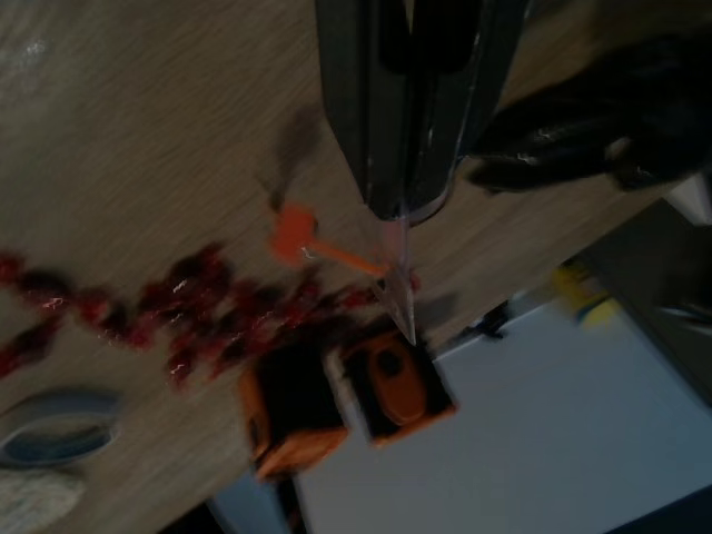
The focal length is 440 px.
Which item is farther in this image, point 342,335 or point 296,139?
point 342,335

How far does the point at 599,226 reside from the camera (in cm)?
40.8

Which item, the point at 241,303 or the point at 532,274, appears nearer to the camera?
the point at 241,303

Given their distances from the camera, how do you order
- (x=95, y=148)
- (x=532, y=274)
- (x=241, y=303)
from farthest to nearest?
(x=532, y=274), (x=241, y=303), (x=95, y=148)

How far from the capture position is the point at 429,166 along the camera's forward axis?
8.4cm

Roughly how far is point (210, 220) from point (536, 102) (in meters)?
0.172

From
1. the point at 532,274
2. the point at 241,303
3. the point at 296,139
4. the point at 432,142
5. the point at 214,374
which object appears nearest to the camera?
the point at 432,142

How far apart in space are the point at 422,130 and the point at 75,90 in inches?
6.16

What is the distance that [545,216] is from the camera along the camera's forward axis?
0.365m

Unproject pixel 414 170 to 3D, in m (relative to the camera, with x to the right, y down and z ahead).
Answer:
(0.011, -0.021, 0.086)

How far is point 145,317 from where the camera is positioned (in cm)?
27.5

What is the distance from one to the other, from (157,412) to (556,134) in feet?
1.237

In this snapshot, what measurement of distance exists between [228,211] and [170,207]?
3.0 cm

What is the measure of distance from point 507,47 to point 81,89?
167 millimetres

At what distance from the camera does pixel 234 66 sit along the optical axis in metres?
0.182

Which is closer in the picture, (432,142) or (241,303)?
(432,142)

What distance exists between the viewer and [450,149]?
3.17 inches

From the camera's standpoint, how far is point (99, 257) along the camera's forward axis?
0.773ft

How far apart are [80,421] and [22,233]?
206 millimetres

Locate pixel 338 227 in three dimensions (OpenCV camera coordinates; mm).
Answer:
(-12, -34, 287)

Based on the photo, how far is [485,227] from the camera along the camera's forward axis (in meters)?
0.347

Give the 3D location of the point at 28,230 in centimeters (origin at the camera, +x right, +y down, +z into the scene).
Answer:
(-15.4, -2.4, 20.8)

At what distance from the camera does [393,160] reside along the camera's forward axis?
82 millimetres
